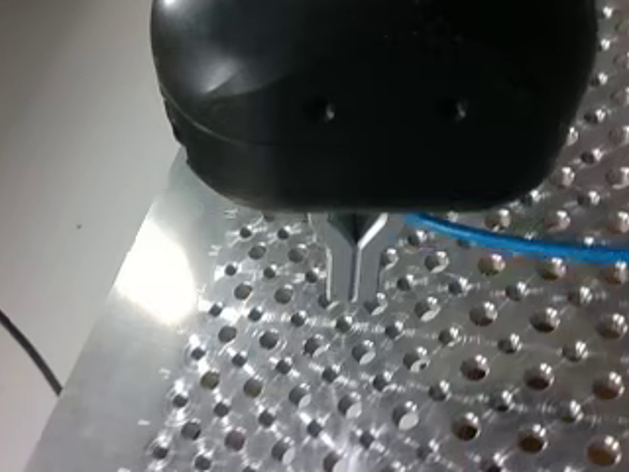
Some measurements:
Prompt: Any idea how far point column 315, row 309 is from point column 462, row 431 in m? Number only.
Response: 0.08

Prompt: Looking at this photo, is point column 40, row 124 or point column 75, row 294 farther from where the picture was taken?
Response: point column 40, row 124

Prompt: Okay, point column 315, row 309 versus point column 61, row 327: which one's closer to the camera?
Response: point column 315, row 309

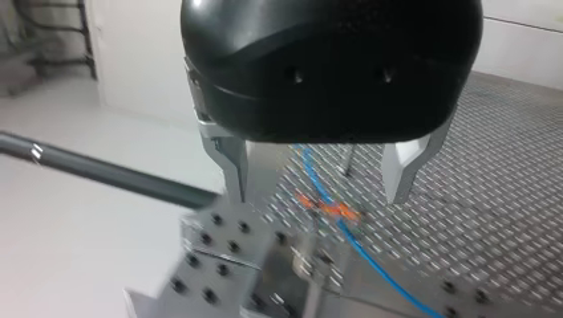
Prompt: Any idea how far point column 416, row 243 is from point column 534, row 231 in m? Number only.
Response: 0.16

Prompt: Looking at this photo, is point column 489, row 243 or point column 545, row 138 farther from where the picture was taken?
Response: point column 545, row 138

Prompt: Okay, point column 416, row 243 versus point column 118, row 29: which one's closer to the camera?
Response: point column 416, row 243

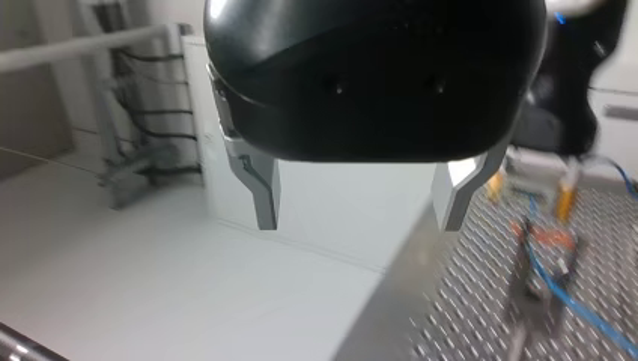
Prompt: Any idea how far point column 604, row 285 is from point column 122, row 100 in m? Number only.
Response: 1.85

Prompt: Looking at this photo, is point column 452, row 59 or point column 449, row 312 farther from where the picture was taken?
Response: point column 449, row 312

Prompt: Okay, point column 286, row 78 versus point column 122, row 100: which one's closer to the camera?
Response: point column 286, row 78

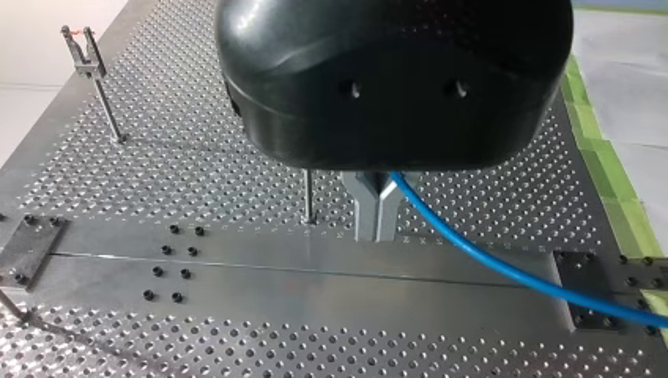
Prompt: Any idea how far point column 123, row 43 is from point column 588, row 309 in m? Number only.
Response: 0.82

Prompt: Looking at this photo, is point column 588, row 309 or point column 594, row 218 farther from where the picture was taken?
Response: point column 594, row 218

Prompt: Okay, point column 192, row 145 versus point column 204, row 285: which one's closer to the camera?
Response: point column 204, row 285

